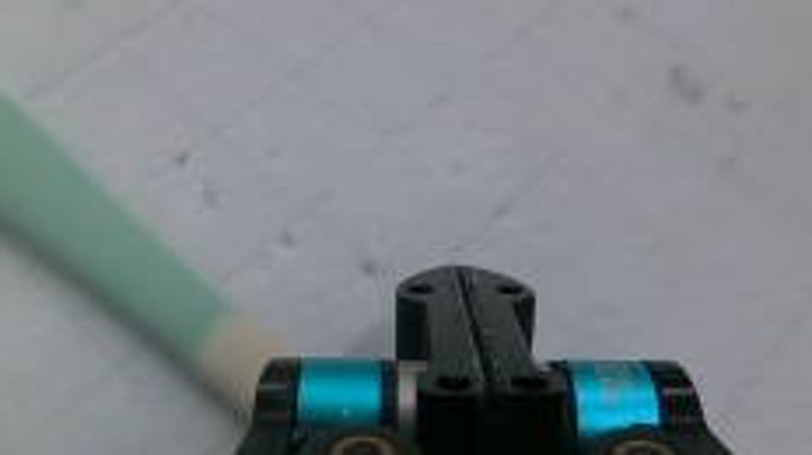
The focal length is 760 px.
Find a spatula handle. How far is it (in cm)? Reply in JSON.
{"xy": [5, 169], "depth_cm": 13.0}
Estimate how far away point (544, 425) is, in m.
0.075
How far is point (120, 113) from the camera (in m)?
0.137
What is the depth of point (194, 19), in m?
0.149
